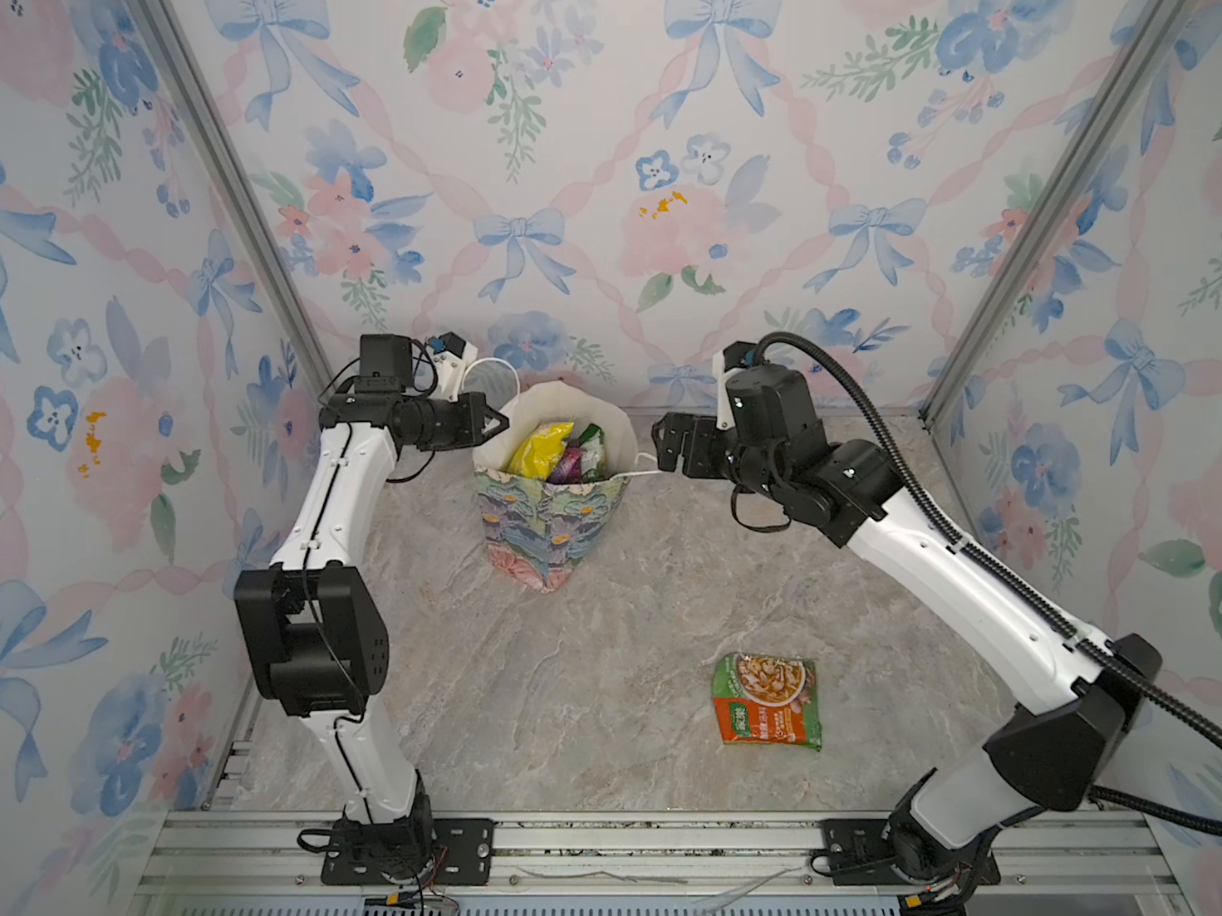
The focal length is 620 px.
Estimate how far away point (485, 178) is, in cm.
92.3
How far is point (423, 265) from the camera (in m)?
1.024
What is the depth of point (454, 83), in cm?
82.3
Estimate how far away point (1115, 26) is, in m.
0.771
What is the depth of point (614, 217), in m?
0.967
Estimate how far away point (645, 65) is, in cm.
81.6
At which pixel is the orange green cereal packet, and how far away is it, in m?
(758, 699), 0.867 m
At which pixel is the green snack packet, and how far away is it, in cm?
(592, 443), 94.0 cm
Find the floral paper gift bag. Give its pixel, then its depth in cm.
(539, 533), 87.4 cm
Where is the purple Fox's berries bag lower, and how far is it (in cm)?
(568, 471), 89.3 cm
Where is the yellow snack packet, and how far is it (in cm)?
(537, 457), 86.0 cm
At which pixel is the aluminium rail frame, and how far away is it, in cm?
(203, 877), 73.8 cm
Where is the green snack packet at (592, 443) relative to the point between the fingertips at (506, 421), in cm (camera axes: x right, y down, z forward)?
12.1, 2.7, 6.7
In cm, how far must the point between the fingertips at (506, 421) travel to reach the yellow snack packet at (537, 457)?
6.9
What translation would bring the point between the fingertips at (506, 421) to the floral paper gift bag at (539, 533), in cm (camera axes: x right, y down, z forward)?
4.7, 15.8, 0.1
